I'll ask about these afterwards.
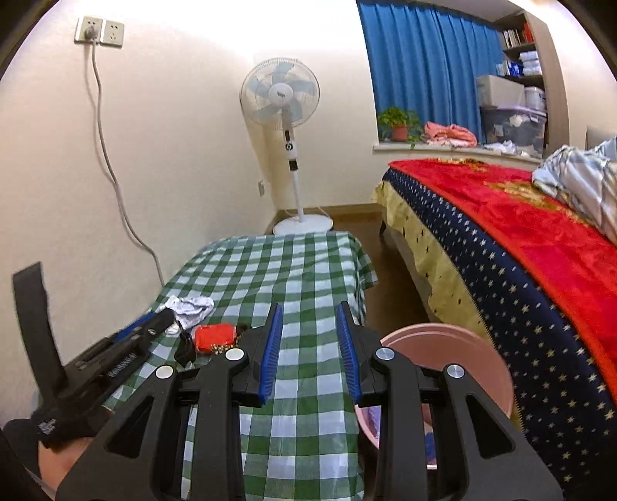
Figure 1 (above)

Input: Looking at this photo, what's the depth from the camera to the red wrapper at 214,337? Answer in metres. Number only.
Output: 0.35
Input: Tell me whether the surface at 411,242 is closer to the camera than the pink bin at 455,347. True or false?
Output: false
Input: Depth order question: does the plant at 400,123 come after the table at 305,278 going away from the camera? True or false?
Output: true
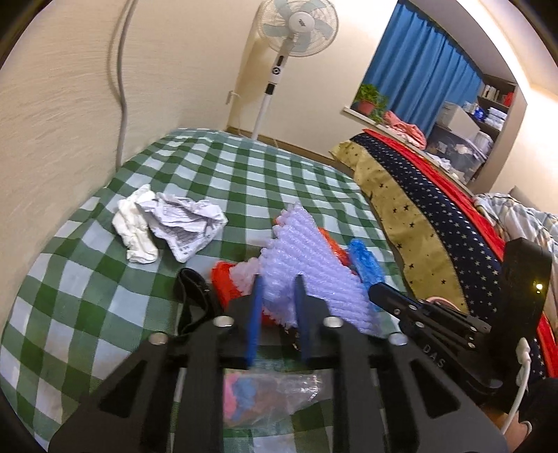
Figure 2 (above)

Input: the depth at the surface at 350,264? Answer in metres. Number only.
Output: 0.22
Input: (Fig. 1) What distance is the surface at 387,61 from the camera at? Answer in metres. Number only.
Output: 1.57
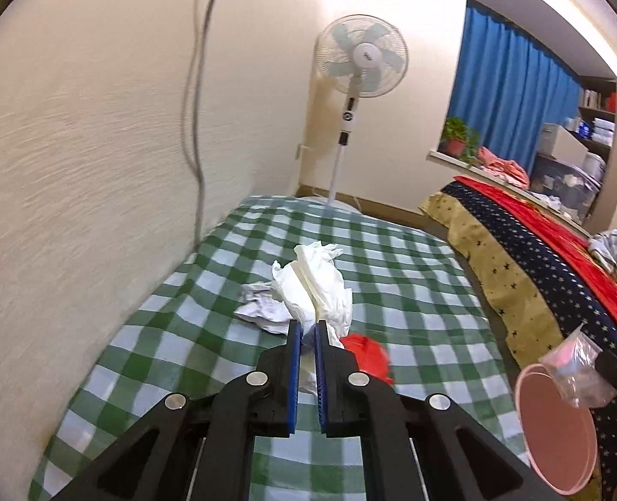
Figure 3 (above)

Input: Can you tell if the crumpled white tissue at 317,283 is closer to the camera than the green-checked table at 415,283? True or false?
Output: true
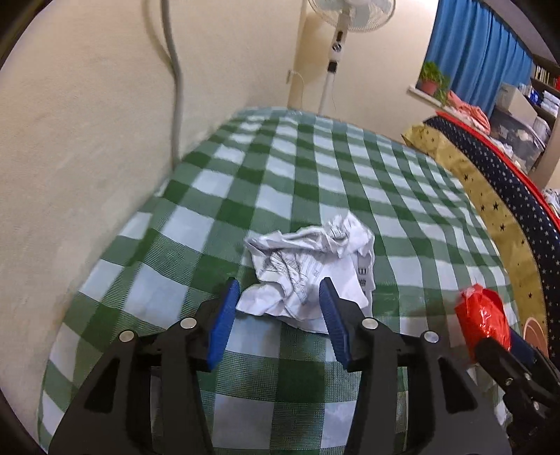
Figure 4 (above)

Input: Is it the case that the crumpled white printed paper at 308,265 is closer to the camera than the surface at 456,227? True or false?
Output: true
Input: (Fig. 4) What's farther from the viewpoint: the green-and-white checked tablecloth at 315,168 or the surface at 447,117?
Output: surface at 447,117
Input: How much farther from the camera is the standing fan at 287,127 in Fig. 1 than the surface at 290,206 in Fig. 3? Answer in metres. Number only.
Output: 0.69
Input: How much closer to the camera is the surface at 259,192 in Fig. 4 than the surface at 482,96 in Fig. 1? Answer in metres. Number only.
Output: 1.26
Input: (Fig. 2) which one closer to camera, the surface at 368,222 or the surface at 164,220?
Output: surface at 164,220
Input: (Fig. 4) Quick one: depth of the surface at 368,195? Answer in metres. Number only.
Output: 0.24
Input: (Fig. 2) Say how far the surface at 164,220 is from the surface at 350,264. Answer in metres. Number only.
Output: 0.19
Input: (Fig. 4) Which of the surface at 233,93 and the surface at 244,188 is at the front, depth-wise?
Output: surface at 244,188
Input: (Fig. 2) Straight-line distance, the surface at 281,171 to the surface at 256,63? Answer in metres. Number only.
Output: 1.18
